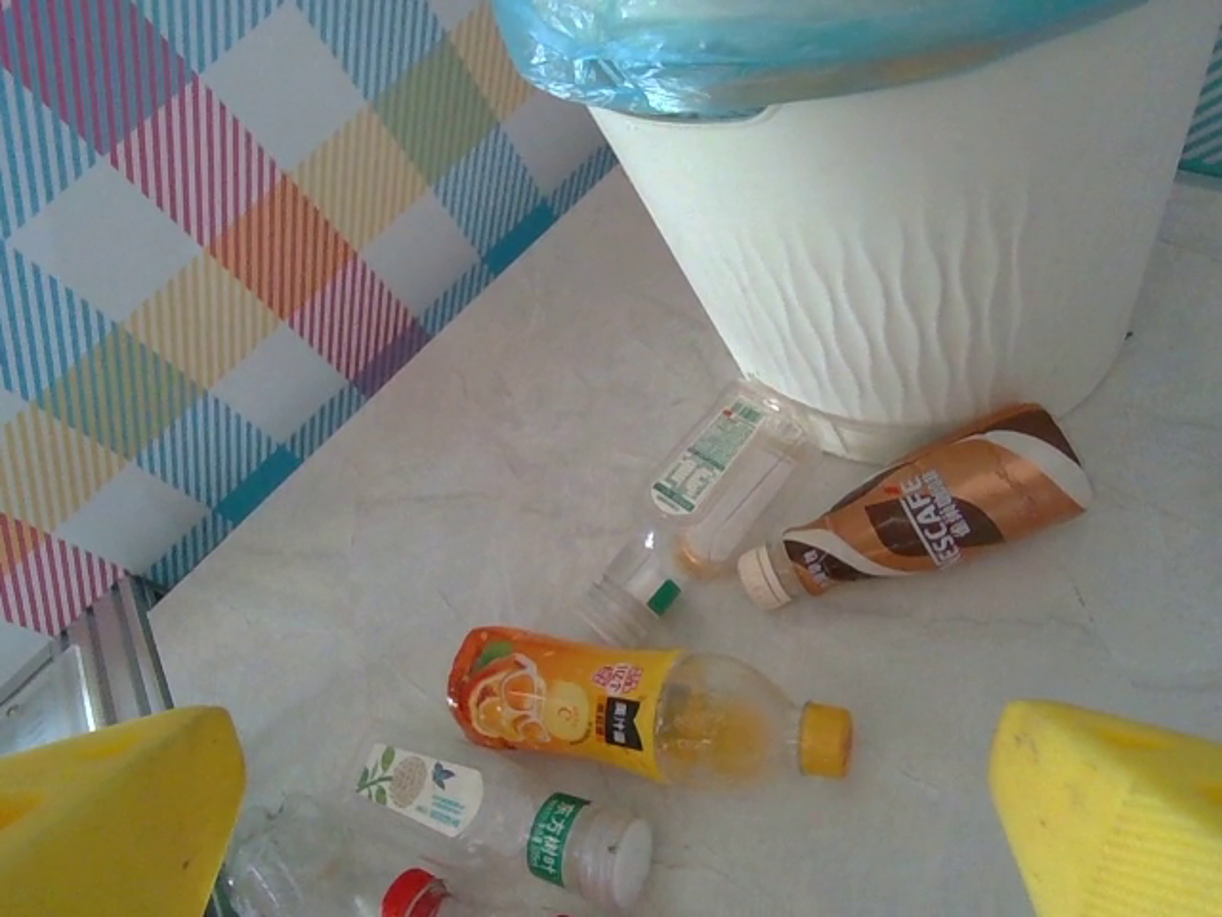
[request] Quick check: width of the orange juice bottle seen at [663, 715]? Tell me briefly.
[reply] Roughly 5.6 centimetres.
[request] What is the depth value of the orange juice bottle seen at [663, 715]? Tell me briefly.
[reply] Roughly 34.0 centimetres from the viewpoint.
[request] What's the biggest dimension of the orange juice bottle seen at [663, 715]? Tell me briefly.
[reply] About 20.0 centimetres, I think.
